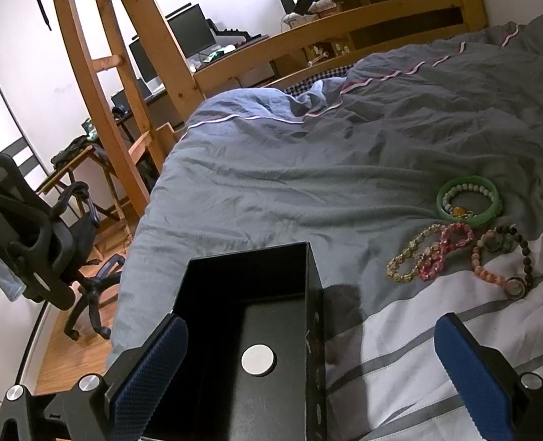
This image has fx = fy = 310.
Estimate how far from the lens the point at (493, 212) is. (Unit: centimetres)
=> The depth of the point at (493, 212) is 25.9 cm.
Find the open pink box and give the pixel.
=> I don't see an open pink box.
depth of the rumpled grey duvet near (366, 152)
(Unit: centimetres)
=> In this image, the depth of the rumpled grey duvet near (366, 152) is roughly 40.5 cm.
